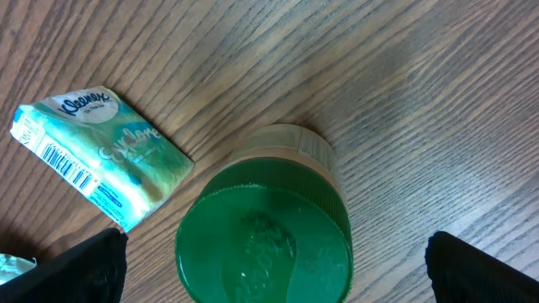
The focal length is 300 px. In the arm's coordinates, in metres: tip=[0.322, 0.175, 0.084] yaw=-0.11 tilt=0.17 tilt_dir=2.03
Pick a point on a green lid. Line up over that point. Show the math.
Green lid: at (260, 242)
Spot straight below the gripper: (285, 235)
Error right in the picture ≈ -0.008 m
Error up in the picture ≈ -0.003 m
Picture right, in the arm's axes = (cos(yaw), sin(yaw)) = (cos(-0.11), sin(-0.11)) = (0.994, -0.110)
Picture up, in the arm's axes = (-sin(yaw), cos(yaw)) = (0.110, 0.994)
Move = error right * picture right + error up * picture up = -0.008 * (0.994, -0.110) + (-0.003) * (0.110, 0.994) = (-0.008, -0.002) m
New position = tip + move = (0.322, 0.175) + (-0.008, -0.002) = (0.314, 0.173) m
Distance to move = sqrt((-0.008)^2 + (-0.002)^2) = 0.008 m
Already lined up (within 0.02 m)? 0.008 < 0.02, so yes
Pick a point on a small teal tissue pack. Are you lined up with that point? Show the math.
Small teal tissue pack: at (103, 151)
Spot straight below the gripper: (285, 235)
Error right in the picture ≈ -0.093 m
Error up in the picture ≈ 0.011 m
Picture right, in the arm's axes = (cos(yaw), sin(yaw)) = (cos(-0.11), sin(-0.11)) = (0.994, -0.110)
Picture up, in the arm's axes = (-sin(yaw), cos(yaw)) = (0.110, 0.994)
Move = error right * picture right + error up * picture up = -0.093 * (0.994, -0.110) + 0.011 * (0.110, 0.994) = (-0.091, 0.021) m
New position = tip + move = (0.322, 0.175) + (-0.091, 0.021) = (0.231, 0.196) m
Distance to move = sqrt((-0.091)^2 + 0.021^2) = 0.093 m
Lined up (within 0.02 m)? 0.093 >= 0.02, so no
